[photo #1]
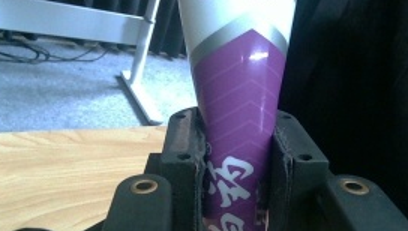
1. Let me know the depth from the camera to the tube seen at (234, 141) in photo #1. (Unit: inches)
3.4 inches.
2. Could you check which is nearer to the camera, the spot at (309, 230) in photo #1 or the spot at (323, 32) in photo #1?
The spot at (309, 230) in photo #1.
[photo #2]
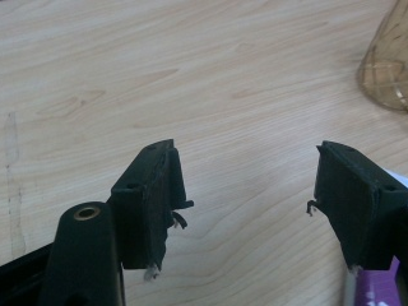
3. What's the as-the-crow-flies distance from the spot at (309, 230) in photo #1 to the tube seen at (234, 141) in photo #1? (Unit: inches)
1.1 inches.
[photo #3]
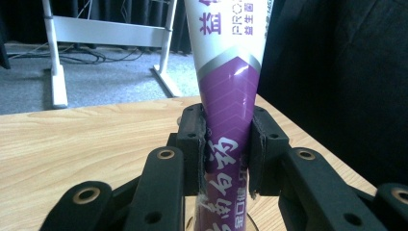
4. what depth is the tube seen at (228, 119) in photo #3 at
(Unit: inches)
3.4 inches.
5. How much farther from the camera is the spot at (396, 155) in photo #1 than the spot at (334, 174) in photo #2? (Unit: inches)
41.5 inches.
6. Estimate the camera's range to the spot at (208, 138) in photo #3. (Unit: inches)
3.6 inches.
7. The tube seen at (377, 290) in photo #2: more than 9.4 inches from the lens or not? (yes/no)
No.
